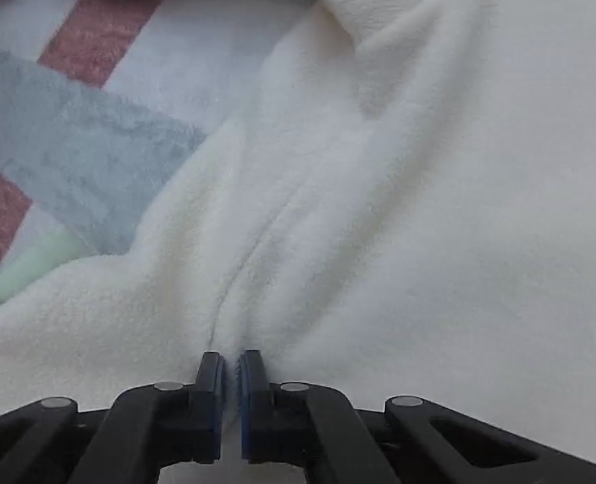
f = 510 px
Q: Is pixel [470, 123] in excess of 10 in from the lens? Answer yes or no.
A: No
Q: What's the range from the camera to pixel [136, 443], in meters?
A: 0.073 m
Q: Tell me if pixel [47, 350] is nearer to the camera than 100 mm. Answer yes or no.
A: No
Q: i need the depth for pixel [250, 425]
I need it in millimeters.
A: 93 mm
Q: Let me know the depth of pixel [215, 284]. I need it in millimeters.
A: 151 mm
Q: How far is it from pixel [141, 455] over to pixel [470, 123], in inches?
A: 5.2 in
